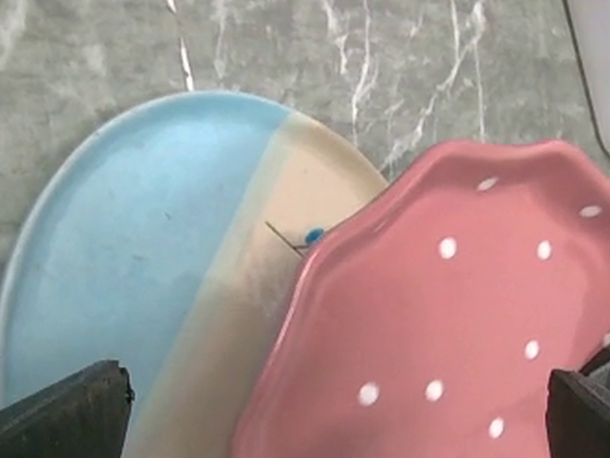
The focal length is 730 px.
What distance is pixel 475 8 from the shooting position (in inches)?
17.78

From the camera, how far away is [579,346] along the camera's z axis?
247 mm

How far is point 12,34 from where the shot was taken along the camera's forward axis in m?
0.242

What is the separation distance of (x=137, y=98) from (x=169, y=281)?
0.068 m

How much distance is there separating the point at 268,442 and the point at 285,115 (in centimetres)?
14.6

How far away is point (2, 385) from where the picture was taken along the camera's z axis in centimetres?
20.2

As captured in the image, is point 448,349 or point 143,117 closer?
point 448,349

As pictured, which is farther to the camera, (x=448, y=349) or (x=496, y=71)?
(x=496, y=71)

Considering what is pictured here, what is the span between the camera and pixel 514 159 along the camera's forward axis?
220 mm

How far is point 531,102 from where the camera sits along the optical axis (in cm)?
47.6

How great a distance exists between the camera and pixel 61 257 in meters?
0.225

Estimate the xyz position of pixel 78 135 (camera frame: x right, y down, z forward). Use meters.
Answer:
(-0.074, -0.030, 0.249)

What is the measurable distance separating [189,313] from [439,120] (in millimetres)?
204

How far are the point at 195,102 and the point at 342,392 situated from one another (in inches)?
4.89

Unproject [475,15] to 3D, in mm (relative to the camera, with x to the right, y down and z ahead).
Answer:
(105, -131, 449)

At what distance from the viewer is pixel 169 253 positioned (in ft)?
0.822

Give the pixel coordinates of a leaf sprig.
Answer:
(315, 237)

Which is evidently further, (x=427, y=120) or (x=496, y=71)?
(x=496, y=71)
